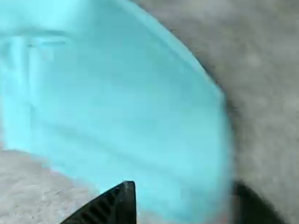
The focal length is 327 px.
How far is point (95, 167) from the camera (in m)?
0.245
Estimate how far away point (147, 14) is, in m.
0.221
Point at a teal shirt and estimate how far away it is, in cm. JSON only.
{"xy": [107, 112], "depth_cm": 22.8}
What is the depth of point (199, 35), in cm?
22.5
